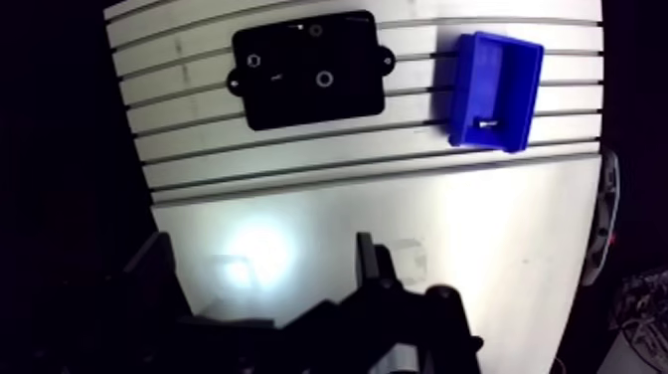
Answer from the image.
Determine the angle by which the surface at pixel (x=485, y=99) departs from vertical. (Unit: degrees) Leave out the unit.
88

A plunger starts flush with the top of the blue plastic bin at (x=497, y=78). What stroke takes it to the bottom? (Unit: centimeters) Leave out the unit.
7

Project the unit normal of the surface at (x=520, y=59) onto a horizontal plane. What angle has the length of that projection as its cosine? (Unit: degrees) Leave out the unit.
8

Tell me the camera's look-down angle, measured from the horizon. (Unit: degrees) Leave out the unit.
68

